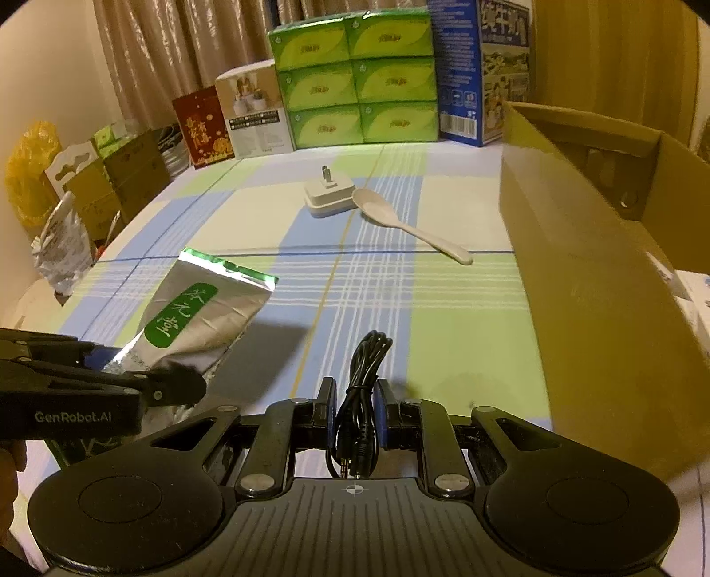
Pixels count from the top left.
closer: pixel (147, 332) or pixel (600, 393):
pixel (600, 393)
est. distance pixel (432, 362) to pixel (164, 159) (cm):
153.7
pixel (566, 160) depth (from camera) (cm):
14.1
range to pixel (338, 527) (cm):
4.6
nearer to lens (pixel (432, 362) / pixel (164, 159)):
pixel (432, 362)
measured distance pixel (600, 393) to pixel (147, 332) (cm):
23.5
